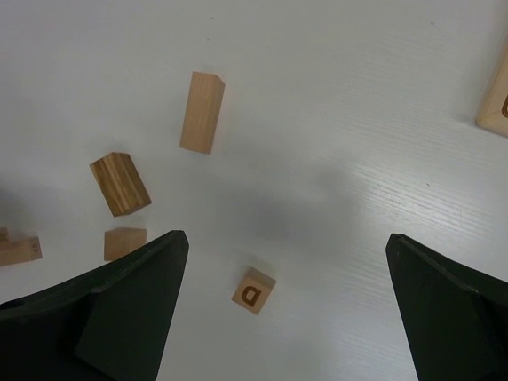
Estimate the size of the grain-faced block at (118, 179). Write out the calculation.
True size ≈ 6.1 cm
Edges: (107, 155), (133, 211)
Size in the image = √((133 - 107)² + (211 - 155)²) = 62 px
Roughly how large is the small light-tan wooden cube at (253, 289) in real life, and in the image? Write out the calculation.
True size ≈ 3.7 cm
Edges: (244, 308), (263, 273)
Size in the image = √((263 - 244)² + (308 - 273)²) = 40 px
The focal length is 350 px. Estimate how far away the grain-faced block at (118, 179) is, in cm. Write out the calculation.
Depth = focal length × true size / size in the image = 350 × 6.1 / 62 = 34.4 cm
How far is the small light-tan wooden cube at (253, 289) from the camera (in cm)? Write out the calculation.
Depth = focal length × true size / size in the image = 350 × 3.7 / 40 = 32.4 cm
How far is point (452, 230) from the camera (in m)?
0.337
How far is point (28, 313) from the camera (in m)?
0.064
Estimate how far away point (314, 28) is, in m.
0.345
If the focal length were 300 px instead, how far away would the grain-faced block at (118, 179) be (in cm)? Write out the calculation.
Depth = focal length × true size / size in the image = 300 × 6.1 / 62 = 29.5 cm
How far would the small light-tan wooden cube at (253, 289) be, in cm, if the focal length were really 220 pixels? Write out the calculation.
Depth = focal length × true size / size in the image = 220 × 3.7 / 40 = 20.4 cm
